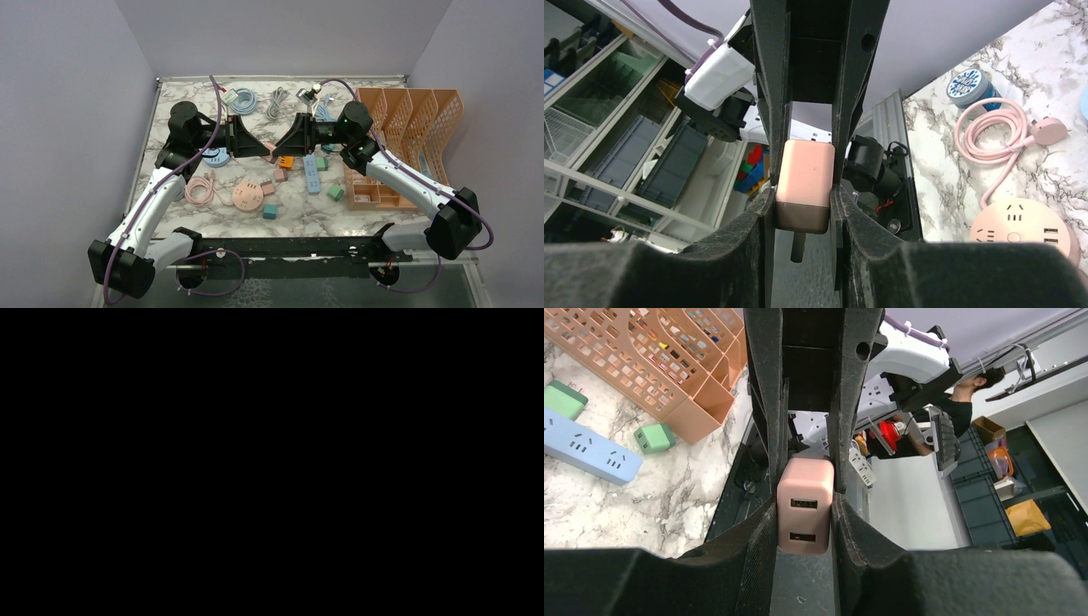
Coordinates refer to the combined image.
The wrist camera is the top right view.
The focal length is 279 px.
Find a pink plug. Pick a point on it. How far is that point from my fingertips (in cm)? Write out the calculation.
Where the fingertips would meet: at (805, 190), depth: about 14.9 cm
Pink plug: at (1050, 131), depth: about 37.3 cm
Ahead = object depth - fingertip depth = 37.3 - 14.9 = 22.4 cm
Right of the fingertips: about 32.2 cm
Down from the fingertips: about -5.2 cm
Straight-line distance = sqrt(ahead^2 + right^2 + down^2) = sqrt(22.4^2 + 32.2^2 + (-5.2)^2) = 39.6 cm
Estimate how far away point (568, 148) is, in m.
1.828
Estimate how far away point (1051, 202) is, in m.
0.354
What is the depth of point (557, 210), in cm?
185.2
